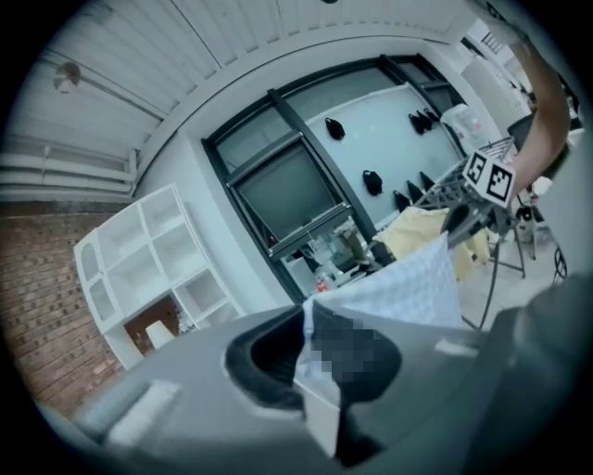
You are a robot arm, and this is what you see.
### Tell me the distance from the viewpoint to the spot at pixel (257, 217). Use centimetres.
About 139.9 centimetres.

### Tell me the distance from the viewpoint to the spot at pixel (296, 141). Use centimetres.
About 113.6 centimetres.

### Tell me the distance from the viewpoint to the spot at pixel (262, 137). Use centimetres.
About 129.6 centimetres.

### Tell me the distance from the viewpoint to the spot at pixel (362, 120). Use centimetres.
About 112.1 centimetres.

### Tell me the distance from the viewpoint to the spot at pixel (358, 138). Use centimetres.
About 114.7 centimetres.

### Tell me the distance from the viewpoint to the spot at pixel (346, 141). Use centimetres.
About 116.1 centimetres.

